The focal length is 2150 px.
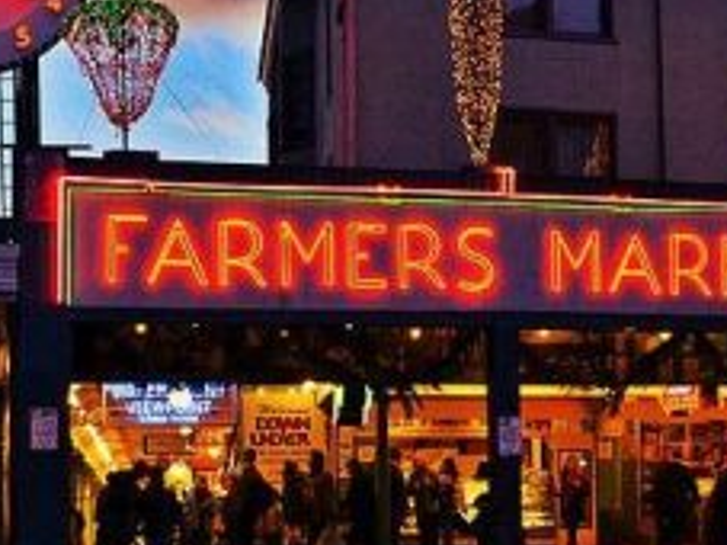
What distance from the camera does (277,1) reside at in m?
44.2

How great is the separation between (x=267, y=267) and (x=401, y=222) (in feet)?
6.05

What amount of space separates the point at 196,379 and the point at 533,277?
458 centimetres

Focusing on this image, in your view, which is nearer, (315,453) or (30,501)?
(30,501)

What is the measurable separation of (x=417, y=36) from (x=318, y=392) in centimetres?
716

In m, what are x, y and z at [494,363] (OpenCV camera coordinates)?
(1.59, 1.11, 26.68)

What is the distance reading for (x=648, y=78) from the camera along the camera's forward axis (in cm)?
3177

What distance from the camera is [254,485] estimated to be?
1306 inches

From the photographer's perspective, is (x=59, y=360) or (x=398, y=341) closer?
(x=59, y=360)

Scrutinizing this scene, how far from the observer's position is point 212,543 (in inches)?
1357

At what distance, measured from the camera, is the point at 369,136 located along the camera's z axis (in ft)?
99.4

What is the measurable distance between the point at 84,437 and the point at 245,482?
4.36 meters

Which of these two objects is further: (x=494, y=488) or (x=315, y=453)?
(x=315, y=453)

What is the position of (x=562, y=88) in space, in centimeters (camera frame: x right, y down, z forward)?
(284, -265, 3121)

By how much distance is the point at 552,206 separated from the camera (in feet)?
88.8

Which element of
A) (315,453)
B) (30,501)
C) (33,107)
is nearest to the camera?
(30,501)

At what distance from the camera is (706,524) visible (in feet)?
107

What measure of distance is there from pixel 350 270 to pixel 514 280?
2143 mm

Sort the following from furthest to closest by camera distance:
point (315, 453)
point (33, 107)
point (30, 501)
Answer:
point (315, 453) > point (33, 107) > point (30, 501)

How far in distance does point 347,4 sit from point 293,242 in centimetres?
591

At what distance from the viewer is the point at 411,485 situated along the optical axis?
35150 millimetres

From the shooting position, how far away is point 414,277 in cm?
2634

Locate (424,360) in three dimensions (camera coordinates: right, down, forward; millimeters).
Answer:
(815, 1190, 29560)
